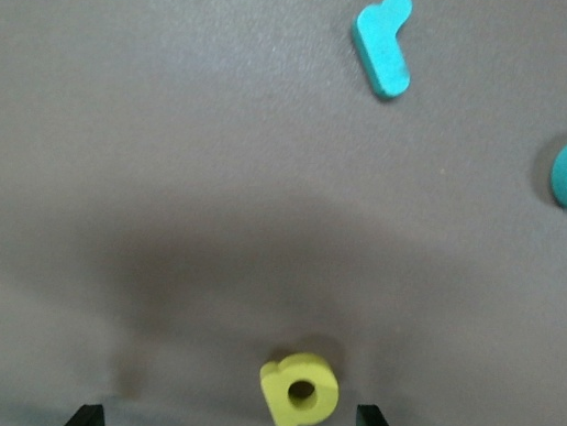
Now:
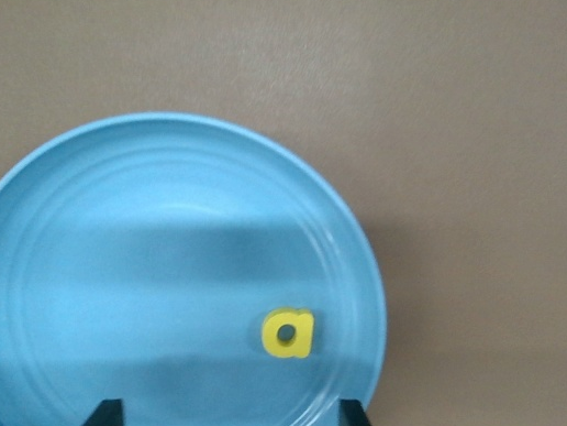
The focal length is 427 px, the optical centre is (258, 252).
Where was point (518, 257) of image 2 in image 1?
out of view
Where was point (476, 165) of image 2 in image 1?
out of view
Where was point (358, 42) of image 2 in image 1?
out of view
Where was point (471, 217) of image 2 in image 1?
out of view
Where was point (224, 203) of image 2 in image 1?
out of view
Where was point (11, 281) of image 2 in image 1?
out of view
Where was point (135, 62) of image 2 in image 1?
out of view
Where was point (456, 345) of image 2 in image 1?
out of view
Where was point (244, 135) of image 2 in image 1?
out of view
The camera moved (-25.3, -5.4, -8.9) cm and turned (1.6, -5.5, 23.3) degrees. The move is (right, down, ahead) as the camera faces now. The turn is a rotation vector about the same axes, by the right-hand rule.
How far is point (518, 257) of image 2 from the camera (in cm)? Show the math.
Match in image 1: out of view, so can't triangulate
Estimated depth ≈ 21.4 cm
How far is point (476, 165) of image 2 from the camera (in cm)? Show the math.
Match in image 1: out of view, so can't triangulate
Estimated depth ≈ 20.4 cm
